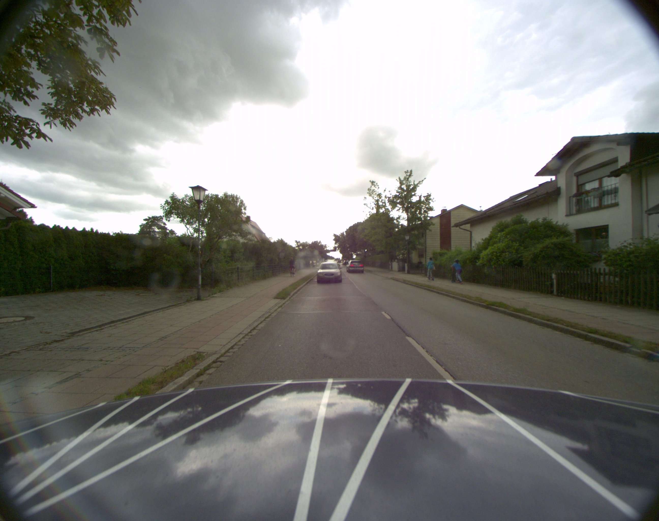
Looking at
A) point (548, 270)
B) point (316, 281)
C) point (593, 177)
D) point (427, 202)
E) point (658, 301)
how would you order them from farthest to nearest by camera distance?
point (427, 202) > point (316, 281) > point (593, 177) > point (548, 270) > point (658, 301)

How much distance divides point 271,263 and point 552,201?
778 inches

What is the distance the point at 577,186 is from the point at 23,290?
80.1 feet

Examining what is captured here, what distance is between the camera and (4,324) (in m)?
5.31

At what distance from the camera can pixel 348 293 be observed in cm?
1152

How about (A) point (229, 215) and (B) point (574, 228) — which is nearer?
(A) point (229, 215)

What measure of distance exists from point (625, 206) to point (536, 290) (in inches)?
206

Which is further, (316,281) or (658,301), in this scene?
(316,281)

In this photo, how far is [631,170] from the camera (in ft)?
28.7

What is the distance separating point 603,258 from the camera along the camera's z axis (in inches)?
271

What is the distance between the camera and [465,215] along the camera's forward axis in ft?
101

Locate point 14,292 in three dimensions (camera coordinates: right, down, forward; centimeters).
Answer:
(-1124, 105, 822)

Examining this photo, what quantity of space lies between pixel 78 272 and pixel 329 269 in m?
14.0

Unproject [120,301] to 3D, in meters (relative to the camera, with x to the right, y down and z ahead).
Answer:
(-7.73, 1.41, 8.50)

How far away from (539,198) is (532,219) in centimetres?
202

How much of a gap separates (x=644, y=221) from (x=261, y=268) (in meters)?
20.3

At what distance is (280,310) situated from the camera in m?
7.96

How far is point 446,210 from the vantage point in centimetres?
3486

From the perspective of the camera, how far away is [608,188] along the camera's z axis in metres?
10.5

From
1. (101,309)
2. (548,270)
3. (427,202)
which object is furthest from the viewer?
(427,202)

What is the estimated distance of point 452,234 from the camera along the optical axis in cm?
3100

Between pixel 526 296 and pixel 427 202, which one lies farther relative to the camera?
pixel 427 202

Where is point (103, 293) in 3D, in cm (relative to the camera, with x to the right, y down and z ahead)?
(-963, 129, 980)
